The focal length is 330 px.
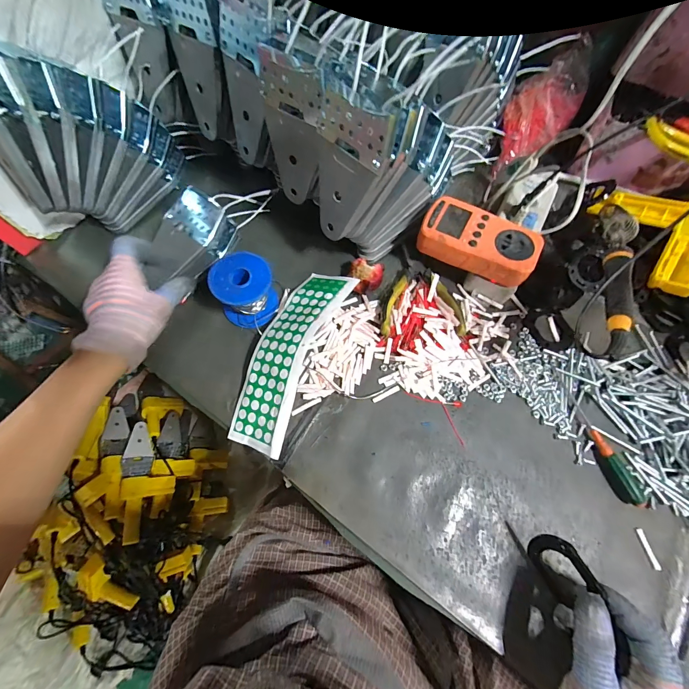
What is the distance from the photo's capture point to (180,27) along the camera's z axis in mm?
324

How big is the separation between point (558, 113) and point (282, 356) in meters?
0.510

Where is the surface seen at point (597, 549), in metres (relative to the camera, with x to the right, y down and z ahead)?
(0.242, 0.196, 0.311)

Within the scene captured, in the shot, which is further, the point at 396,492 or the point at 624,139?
the point at 624,139

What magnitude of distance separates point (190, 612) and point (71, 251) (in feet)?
1.579

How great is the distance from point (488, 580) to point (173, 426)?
3.151 feet

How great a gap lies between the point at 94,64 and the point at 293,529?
59.8 centimetres

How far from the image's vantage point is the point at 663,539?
317 millimetres

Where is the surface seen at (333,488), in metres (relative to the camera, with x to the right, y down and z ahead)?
(-0.011, 0.147, 0.332)

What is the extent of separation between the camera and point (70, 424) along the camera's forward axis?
26.5 cm

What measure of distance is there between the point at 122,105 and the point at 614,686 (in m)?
0.662

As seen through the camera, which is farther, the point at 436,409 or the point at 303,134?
the point at 436,409

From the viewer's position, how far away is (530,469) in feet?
1.101

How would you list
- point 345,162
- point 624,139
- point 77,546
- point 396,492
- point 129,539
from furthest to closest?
point 77,546, point 129,539, point 624,139, point 396,492, point 345,162

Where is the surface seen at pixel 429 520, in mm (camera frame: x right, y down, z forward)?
(83, 172, 318)

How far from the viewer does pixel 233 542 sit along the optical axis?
44.1 cm

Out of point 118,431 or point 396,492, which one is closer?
point 396,492

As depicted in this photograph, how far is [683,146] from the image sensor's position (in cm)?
36.2

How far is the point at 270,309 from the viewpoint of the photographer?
1.276 ft

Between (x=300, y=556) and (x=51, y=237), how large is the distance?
0.521 m

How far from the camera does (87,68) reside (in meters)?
0.358

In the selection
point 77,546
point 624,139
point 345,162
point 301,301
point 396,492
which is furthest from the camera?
point 77,546

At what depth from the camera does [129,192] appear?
0.405m
